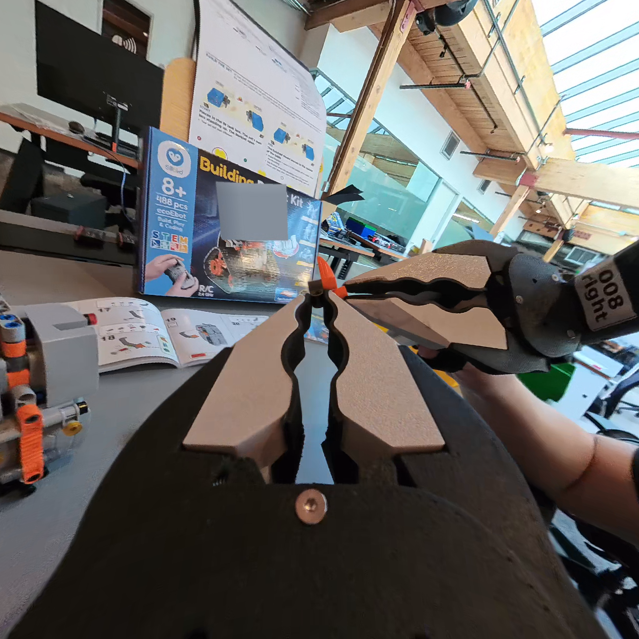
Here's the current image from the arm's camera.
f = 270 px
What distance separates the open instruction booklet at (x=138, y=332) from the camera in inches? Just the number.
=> 12.1
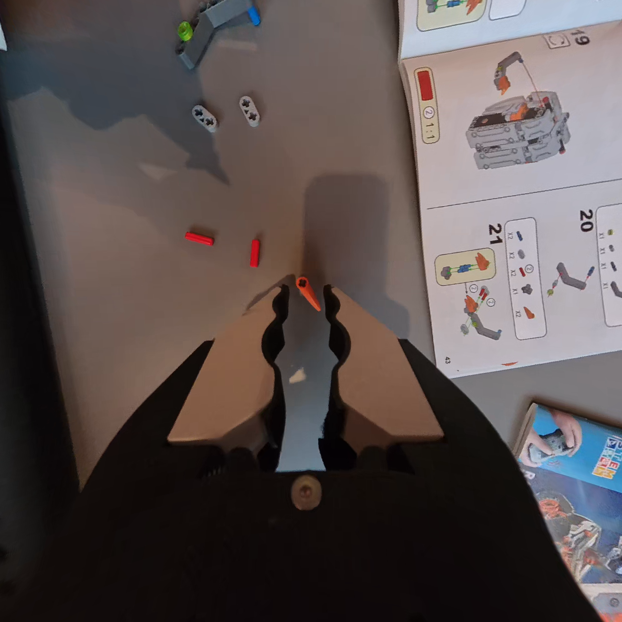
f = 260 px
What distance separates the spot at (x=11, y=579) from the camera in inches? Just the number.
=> 5.8
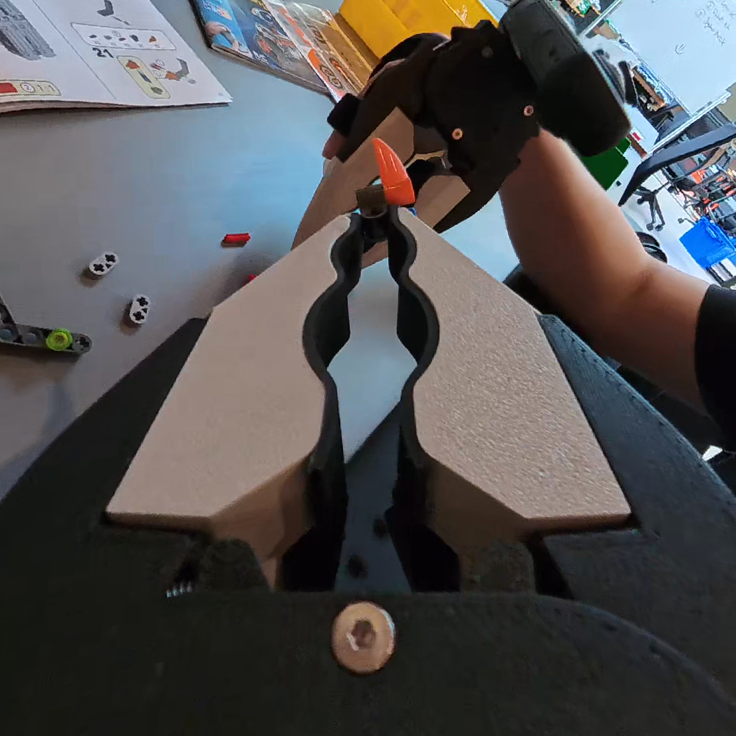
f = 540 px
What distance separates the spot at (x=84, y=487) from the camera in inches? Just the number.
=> 2.9
